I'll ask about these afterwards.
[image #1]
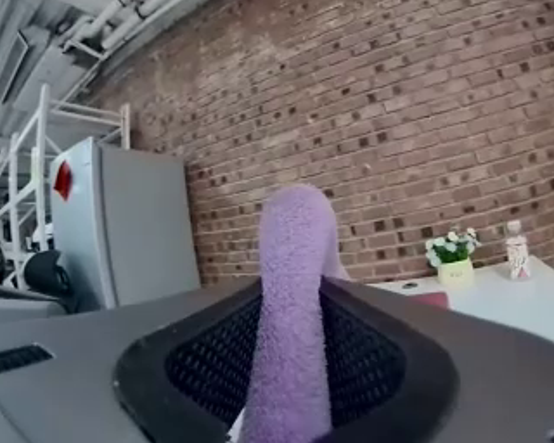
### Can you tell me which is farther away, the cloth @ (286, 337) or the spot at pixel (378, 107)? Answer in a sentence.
Of the pair the cloth @ (286, 337) and the spot at pixel (378, 107), the one farther out is the spot at pixel (378, 107).

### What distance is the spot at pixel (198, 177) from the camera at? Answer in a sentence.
The range from the camera to the spot at pixel (198, 177) is 1.442 meters.

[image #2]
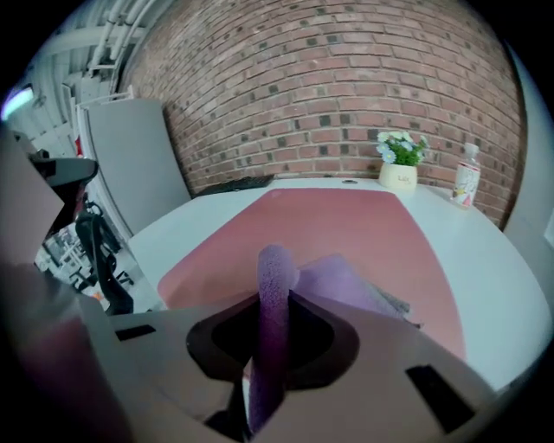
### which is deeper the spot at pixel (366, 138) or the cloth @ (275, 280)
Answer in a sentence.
Of the pair the spot at pixel (366, 138) and the cloth @ (275, 280), the one farther out is the spot at pixel (366, 138).

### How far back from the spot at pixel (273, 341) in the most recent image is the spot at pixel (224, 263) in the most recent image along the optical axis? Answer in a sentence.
Subtracting the depth of the spot at pixel (273, 341) in the most recent image from that of the spot at pixel (224, 263) in the most recent image gives 0.114 meters.

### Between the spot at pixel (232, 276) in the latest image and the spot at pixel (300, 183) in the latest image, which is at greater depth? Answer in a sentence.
Looking at the spot at pixel (232, 276) in the latest image and the spot at pixel (300, 183) in the latest image, the one further back is the spot at pixel (300, 183) in the latest image.

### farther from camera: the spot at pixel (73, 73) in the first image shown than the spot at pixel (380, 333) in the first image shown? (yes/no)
yes

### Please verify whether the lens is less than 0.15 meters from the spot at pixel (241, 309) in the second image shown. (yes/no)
yes

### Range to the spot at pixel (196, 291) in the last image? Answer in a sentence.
Along the camera's viewing axis, the spot at pixel (196, 291) in the last image is 0.153 meters out.

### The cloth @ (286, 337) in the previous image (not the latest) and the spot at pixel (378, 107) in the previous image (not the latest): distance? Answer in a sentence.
The distance of the cloth @ (286, 337) in the previous image (not the latest) from the spot at pixel (378, 107) in the previous image (not the latest) is about 1.073 meters.

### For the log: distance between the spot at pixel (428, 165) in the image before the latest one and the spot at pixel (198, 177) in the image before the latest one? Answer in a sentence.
Between the spot at pixel (428, 165) in the image before the latest one and the spot at pixel (198, 177) in the image before the latest one, the distance is 1.166 meters.

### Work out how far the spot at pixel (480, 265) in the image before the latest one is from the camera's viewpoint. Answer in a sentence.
From the look of it, the spot at pixel (480, 265) in the image before the latest one is 0.878 meters from the camera.

